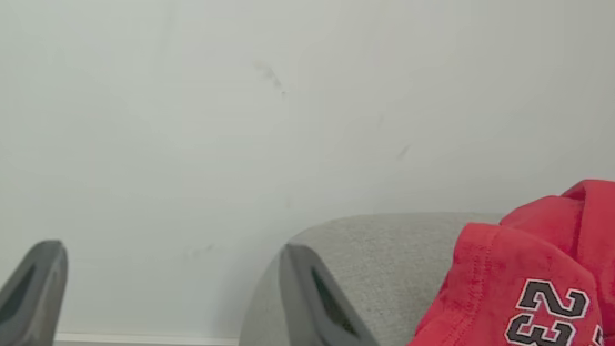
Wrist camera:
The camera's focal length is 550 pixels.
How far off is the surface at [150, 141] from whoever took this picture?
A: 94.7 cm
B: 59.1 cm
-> B
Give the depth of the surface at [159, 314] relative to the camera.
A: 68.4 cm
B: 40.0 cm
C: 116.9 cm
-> A
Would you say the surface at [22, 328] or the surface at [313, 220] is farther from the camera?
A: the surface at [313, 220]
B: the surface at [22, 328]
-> A
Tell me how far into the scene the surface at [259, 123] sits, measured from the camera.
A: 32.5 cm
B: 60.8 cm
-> B
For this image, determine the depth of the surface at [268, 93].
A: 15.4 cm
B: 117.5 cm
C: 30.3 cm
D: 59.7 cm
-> D
